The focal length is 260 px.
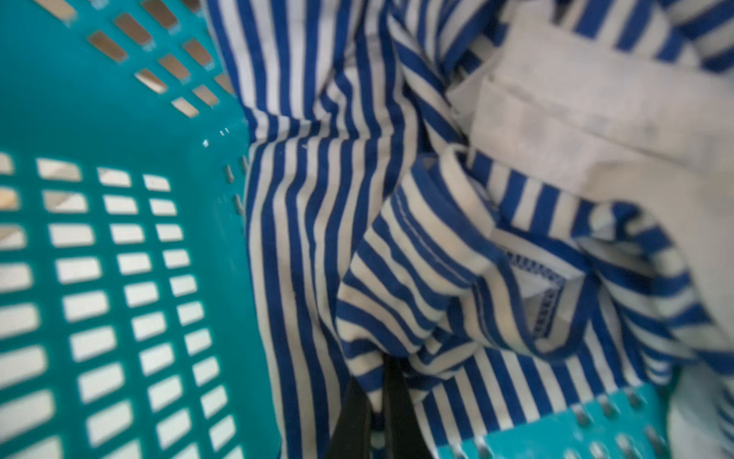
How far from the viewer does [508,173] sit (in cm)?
7.1

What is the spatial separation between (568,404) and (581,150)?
91mm

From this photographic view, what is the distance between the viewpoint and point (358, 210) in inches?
4.03

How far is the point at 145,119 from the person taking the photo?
11.1 centimetres

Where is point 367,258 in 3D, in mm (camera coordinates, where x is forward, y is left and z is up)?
(85, 1, -10)

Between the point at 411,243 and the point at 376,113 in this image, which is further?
the point at 376,113

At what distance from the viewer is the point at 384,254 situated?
0.082 meters

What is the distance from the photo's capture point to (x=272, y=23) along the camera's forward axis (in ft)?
0.292

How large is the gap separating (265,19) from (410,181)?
0.243 ft

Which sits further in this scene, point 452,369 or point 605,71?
point 452,369

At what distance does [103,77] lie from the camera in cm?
9.5

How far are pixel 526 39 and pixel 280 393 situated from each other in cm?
12.8

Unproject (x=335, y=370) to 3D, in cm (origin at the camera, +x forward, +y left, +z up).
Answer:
(9.9, 1.3, -5.2)

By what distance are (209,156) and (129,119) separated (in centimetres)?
3.2

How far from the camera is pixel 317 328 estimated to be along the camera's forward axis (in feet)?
0.340

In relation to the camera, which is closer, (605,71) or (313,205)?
(605,71)

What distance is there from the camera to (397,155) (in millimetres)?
101

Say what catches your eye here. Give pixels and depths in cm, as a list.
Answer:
- blue perforated basket [99, 119]: 10.1 cm
